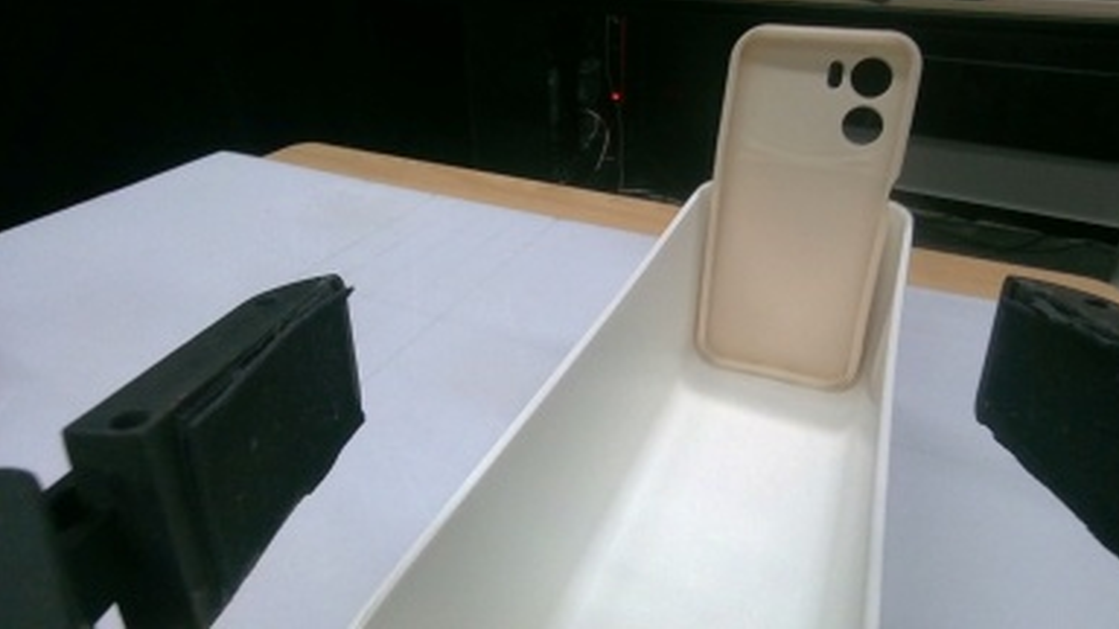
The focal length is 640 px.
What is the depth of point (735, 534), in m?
0.25
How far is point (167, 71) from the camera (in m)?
1.23
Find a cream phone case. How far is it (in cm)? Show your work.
Pixel: (805, 208)
Endpoints: (764, 375), (833, 29)
Size in pixels = √((833 − 764)² + (375 − 29)²) = 353 px
Actual size ≈ 17.2 cm
Distance = focal length × actual size / size in pixels = 640 × 17.2 / 353 = 31.2 cm
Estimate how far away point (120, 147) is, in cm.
117.5
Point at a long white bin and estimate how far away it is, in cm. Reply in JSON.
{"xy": [534, 441], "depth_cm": 18.4}
